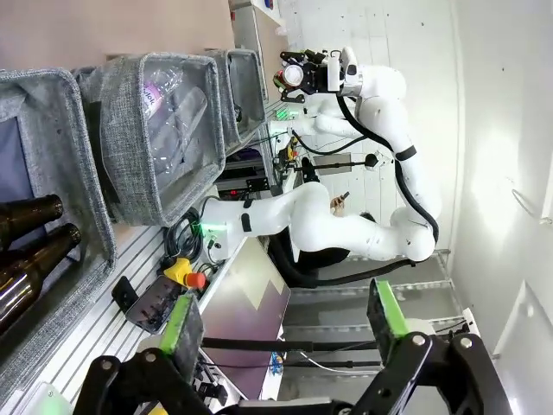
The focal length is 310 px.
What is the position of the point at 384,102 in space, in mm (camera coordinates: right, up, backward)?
(260, 265, -689)

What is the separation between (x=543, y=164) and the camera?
1573 millimetres

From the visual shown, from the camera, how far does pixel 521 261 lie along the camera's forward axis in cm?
198.8

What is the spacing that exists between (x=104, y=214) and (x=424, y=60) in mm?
3523

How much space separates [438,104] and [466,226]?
1490 millimetres

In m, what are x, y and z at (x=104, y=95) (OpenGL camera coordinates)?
(-0.199, 0.134, -0.303)

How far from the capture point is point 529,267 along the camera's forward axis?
6.123 ft

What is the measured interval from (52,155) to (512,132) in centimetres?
278.3

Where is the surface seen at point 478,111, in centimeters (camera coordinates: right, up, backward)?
(201.7, 101.6, -255.4)

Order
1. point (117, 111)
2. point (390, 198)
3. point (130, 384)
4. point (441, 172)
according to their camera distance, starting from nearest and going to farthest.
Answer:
point (130, 384), point (117, 111), point (441, 172), point (390, 198)

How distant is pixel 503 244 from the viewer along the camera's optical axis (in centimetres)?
233.0

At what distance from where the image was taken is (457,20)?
95.85 inches

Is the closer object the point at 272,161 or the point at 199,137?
the point at 199,137

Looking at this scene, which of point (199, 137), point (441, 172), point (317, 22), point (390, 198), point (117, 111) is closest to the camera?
point (117, 111)

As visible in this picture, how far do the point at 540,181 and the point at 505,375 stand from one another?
199.4 cm

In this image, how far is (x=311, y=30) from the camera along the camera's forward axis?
9.879ft

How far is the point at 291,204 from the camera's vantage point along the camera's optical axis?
2.959ft

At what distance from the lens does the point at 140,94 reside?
0.300 meters

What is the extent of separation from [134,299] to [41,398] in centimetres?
31.0

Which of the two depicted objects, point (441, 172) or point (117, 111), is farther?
point (441, 172)

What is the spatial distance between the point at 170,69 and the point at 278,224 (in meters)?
0.561

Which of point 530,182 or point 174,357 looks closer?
point 174,357

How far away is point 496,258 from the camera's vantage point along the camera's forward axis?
2483 mm
